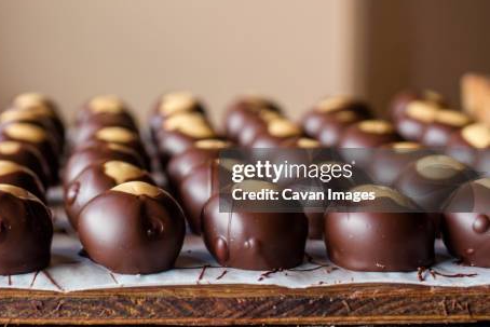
how wide is the chocolate candy at (379, 233), more than 0.07 metres? -> no
